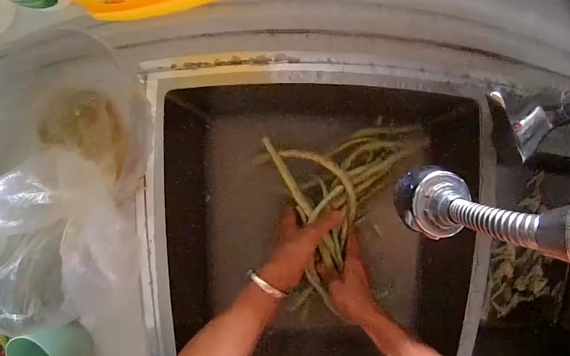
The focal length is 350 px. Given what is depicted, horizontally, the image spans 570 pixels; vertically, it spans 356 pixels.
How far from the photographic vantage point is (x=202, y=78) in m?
0.380

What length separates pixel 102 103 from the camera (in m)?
0.366

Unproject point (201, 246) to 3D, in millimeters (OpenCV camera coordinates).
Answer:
(-127, 102, 519)

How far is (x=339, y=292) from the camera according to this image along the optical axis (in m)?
0.442

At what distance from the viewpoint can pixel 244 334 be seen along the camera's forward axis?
13.74 inches

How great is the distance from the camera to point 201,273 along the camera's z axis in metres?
0.516

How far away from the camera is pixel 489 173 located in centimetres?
36.4

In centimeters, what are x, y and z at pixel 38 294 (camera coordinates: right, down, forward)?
(-24.4, 10.4, 27.2)

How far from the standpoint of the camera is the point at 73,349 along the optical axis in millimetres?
389

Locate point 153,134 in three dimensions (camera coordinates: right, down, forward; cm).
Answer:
(-14.7, -5.3, 38.0)

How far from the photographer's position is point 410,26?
344 mm

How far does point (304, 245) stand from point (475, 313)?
234mm

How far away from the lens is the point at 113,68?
0.373 m
